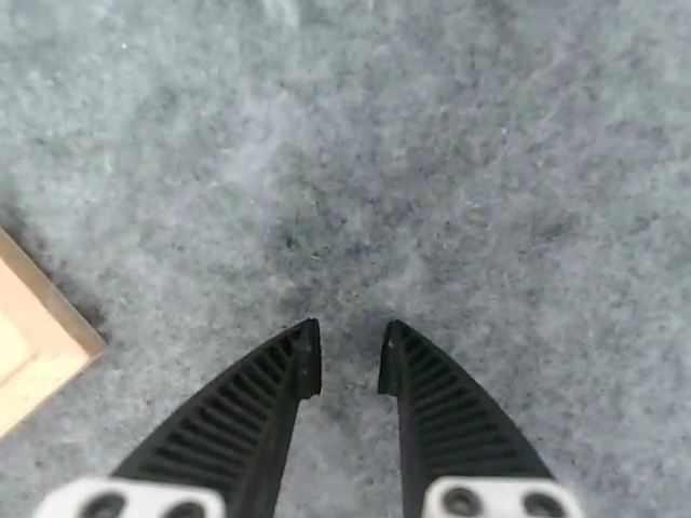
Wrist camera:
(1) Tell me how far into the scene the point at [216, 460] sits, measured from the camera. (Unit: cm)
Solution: I'd estimate 8.2cm.
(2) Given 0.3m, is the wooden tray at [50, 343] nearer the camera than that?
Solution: Yes.
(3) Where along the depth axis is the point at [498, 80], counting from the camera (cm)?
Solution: The point at [498, 80] sits about 12.1cm away.
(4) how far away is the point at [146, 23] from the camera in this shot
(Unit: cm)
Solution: About 12.1cm.
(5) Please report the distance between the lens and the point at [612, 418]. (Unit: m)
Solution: I'd say 0.132m.
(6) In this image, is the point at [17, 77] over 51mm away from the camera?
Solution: Yes.
